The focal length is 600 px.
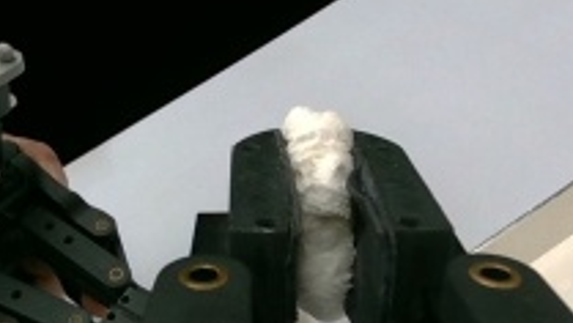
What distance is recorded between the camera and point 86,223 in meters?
0.211

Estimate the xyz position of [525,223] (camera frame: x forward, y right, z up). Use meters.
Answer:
(0.245, 0.096, -0.025)

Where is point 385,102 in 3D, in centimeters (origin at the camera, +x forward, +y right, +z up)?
(38.5, 6.3, 3.8)

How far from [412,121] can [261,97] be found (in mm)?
143

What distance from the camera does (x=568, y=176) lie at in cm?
27.5

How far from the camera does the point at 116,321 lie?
0.193 m

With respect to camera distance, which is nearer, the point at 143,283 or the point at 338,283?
the point at 338,283

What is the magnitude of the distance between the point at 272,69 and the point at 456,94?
0.574 feet

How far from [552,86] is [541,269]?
4.98 inches

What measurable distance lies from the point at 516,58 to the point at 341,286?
0.307m

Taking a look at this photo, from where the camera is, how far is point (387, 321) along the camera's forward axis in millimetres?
80

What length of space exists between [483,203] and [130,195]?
0.252 metres

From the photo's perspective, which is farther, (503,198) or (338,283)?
(503,198)

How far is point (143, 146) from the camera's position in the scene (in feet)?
1.585

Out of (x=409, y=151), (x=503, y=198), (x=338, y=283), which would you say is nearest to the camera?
(x=338, y=283)

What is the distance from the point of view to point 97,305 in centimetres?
20.9

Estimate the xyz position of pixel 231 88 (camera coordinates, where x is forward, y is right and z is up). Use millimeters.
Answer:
(494, -46, 61)

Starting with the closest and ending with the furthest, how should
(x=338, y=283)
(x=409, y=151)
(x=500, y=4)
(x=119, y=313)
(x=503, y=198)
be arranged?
1. (x=338, y=283)
2. (x=119, y=313)
3. (x=503, y=198)
4. (x=409, y=151)
5. (x=500, y=4)

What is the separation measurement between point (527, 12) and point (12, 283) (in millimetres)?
347

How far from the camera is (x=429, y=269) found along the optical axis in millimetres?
78

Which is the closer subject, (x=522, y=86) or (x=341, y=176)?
(x=341, y=176)

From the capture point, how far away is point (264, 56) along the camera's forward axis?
1.696 ft

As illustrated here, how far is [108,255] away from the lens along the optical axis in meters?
0.207
